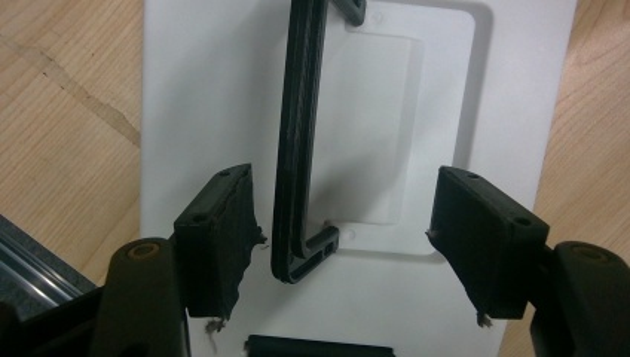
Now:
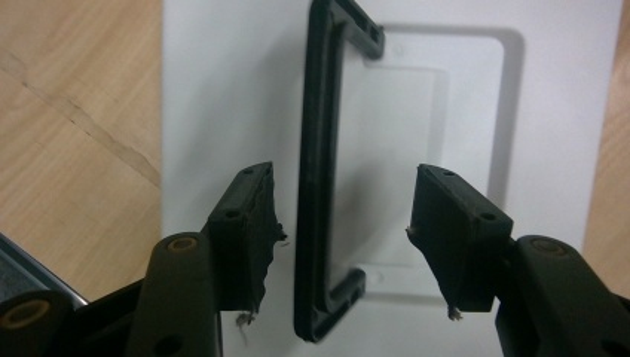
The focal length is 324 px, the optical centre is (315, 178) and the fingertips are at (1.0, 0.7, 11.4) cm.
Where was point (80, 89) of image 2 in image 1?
[54, 40]
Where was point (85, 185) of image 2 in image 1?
[58, 140]
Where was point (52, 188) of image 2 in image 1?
[22, 142]
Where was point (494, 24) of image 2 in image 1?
out of view
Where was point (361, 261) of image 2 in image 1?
[335, 218]
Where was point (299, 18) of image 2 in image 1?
out of view
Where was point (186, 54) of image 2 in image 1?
[168, 19]
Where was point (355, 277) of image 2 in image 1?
[330, 232]
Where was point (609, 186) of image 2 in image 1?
[560, 159]
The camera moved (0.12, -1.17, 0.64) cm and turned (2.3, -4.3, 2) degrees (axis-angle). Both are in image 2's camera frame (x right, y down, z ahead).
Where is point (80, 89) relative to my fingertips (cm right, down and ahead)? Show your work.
Same point in image 1: (54, 40)
Lens distortion: small
Without the rotation = (54, 40) rotated by (-2.3, 4.3, -2) degrees = (91, 70)
Parallax in y = 70 - 89 = -19 px
Pixels from centre = 70 - 178 = -108 px
Depth = (focal length * move down - pixels from centre * move ahead) / parallax = (324 * (-1.17) - (-108) * 0.64) / (-19) = (-379.08 - (-69.12)) / (-19) = -309.96 / (-19) = 16.3 cm
Right of the camera = (x - centre x) * depth / focal length = (80 - 315) * 16.3 / 324 = -11.8 cm
Down from the camera = (y - centre y) * depth / focal length = (89 - 178) * 16.3 / 324 = -4.5 cm
From the fingertips = (right, down, depth) - fingertips = (-11.8, -4.5, 16.3) - (1.0, 0.7, 11.4) = (-12.8, -5.2, 4.9) cm
Would the fingertips close on that exact spot? no
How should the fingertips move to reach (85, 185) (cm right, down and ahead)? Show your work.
Same point in image 1: (58, 140)
Lens distortion: small
Without the rotation = (58, 140) rotated by (-2.3, 4.3, -2) degrees = (95, 163)
Parallax in y = 163 - 185 = -22 px
Pixels from centre = 163 - 178 = -15 px
Depth = (focal length * move down - pixels from centre * move ahead) / parallax = (324 * (-1.17) - (-15) * 0.64) / (-22) = (-379.08 - (-9.6)) / (-22) = -369.48 / (-22) = 16.8 cm
Right of the camera ~ -12.1 cm
Down from the camera ~ 0.3 cm
From the fingertips = (right, down, depth) - fingertips = (-12.1, 0.3, 16.8) - (1.0, 0.7, 11.4) = (-13.1, -0.4, 5.4) cm
Would the fingertips close on that exact spot? no
